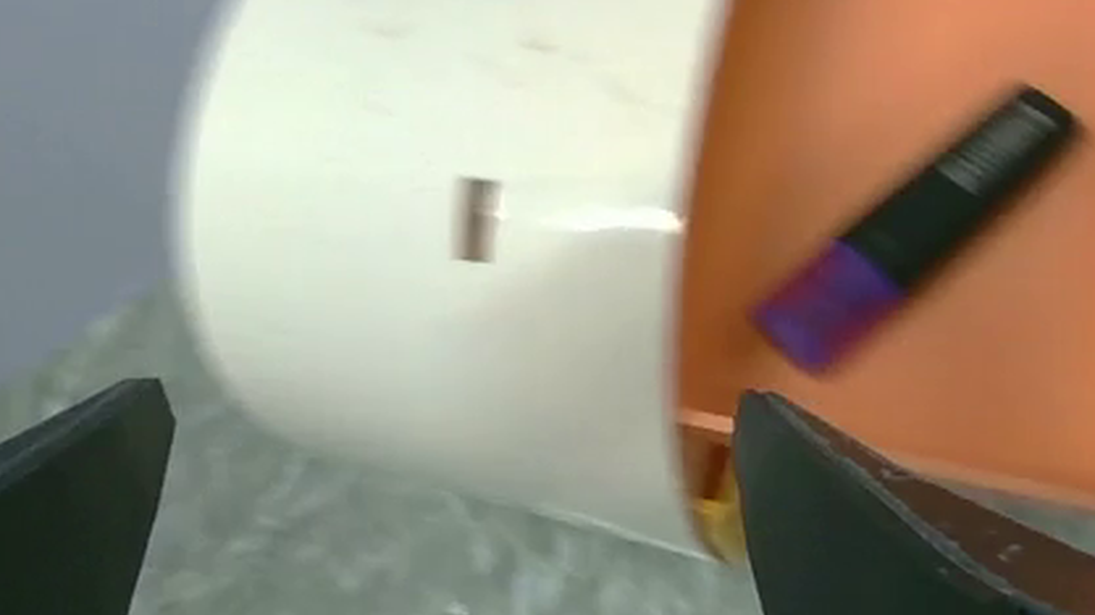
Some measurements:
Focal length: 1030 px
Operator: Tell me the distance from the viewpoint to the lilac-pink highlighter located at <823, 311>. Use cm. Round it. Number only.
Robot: 28
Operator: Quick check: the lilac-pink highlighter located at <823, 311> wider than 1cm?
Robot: yes
